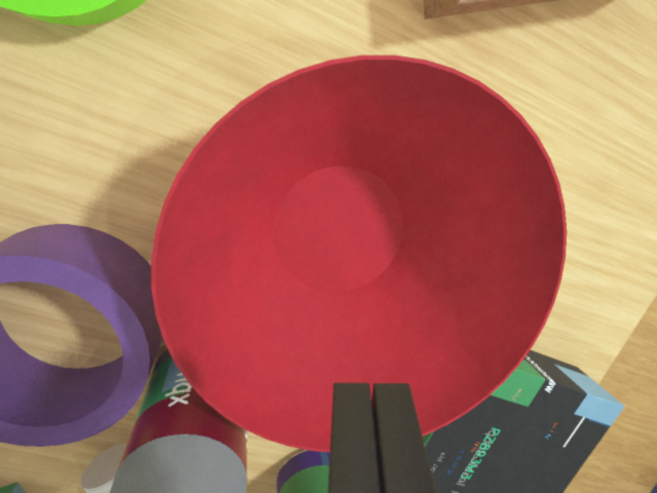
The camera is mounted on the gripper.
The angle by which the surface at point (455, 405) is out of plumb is 11 deg.
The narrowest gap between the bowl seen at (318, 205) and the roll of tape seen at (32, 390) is 26 millimeters.
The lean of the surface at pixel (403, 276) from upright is 45 deg.
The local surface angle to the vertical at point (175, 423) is 0 deg.
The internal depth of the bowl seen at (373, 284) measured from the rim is 74 millimeters.
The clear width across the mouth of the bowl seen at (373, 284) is 171 millimeters.
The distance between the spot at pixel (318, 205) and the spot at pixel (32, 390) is 180 millimeters.
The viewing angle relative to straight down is 21 deg.
